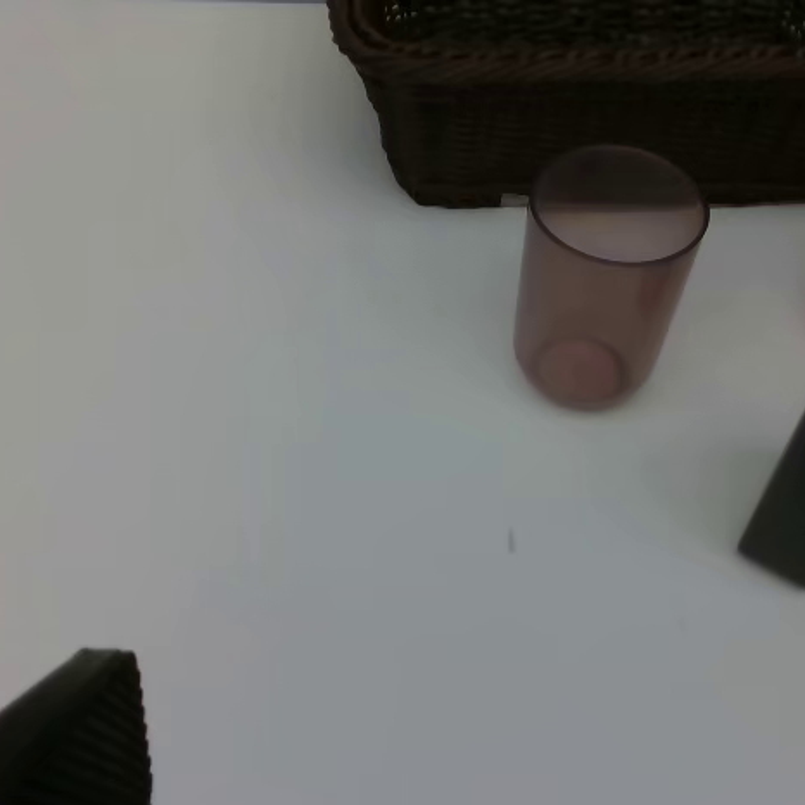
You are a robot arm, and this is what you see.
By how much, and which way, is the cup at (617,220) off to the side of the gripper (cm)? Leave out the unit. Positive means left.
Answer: -6.1
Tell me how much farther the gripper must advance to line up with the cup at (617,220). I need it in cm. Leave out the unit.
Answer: 30.4
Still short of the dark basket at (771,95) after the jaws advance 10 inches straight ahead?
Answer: Yes.
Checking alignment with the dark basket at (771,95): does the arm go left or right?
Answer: right
